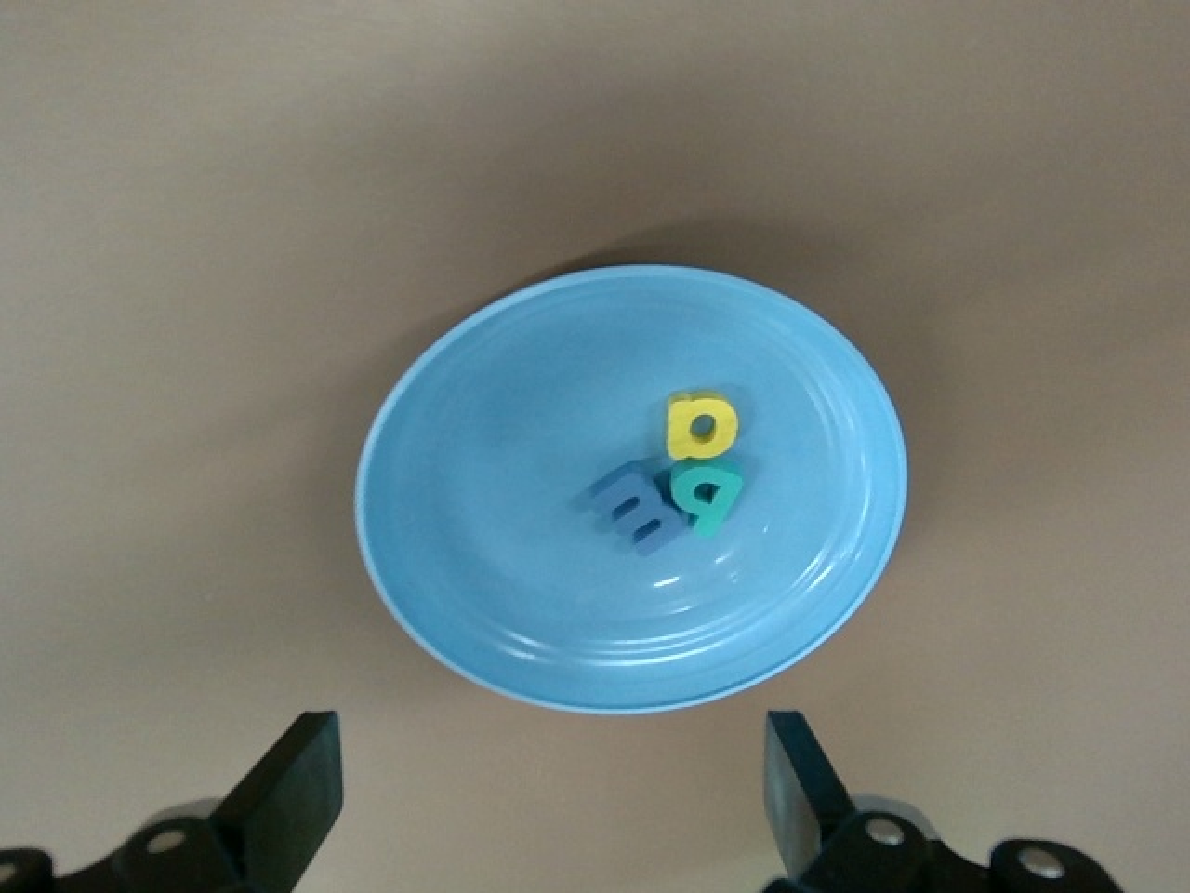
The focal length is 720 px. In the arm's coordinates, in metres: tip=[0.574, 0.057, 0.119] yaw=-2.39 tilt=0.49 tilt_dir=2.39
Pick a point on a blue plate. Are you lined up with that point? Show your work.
Blue plate: at (543, 391)
Going straight down, the gripper lands at: (558, 453)
Offset right in the image ≈ -0.004 m
Offset up in the image ≈ 0.025 m
Image right, in the arm's axes = (cos(yaw), sin(yaw)) = (cos(-2.39), sin(-2.39)) = (-0.731, -0.683)
Image up, in the arm's axes = (-sin(yaw), cos(yaw)) = (0.683, -0.731)
Move = offset right × image right + offset up × image up = -0.004 × (-0.731, -0.683) + 0.025 × (0.683, -0.731) = (0.020, -0.016) m
Target = tip + move = (0.574, 0.057) + (0.020, -0.016) = (0.594, 0.041) m
Distance to move = √(0.020² + (-0.016)²) = 0.026 m
Lined up (within 0.02 m)? 0.026 ≥ 0.02, so no
